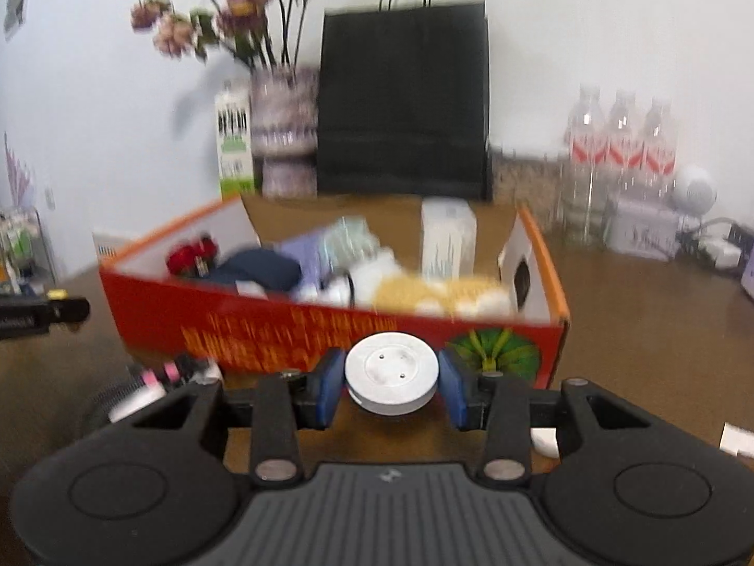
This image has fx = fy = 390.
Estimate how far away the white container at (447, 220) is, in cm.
30.9
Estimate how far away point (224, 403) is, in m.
0.086
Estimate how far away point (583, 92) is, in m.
0.497
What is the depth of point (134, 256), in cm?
27.7
